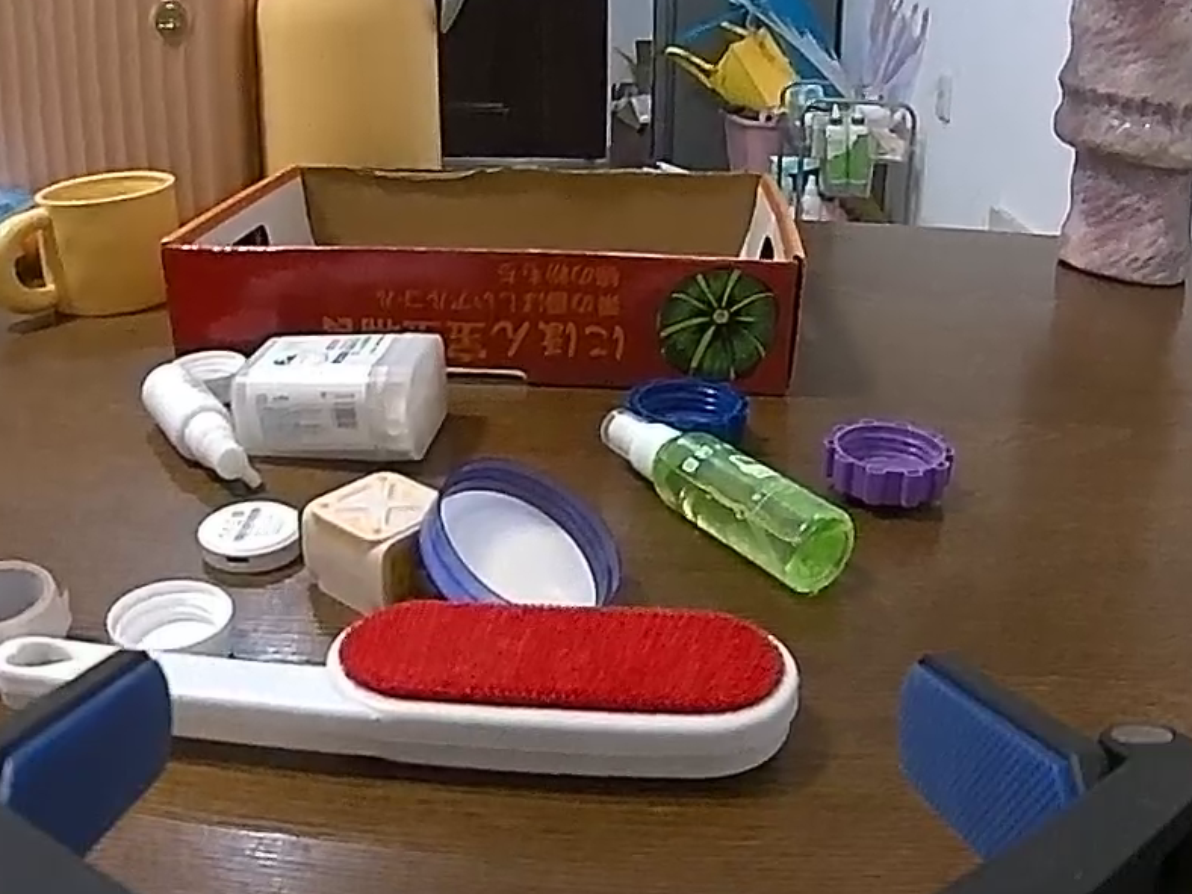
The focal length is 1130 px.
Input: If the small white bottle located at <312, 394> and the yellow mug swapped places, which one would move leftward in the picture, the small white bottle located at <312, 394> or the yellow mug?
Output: the small white bottle
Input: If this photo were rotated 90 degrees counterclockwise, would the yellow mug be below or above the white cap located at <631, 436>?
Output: below
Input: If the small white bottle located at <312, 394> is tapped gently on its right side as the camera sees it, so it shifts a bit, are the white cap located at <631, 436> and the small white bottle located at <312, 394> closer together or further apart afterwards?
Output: further apart
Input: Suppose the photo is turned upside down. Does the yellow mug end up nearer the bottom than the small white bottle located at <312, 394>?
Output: yes
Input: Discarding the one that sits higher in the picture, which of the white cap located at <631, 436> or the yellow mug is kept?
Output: the white cap
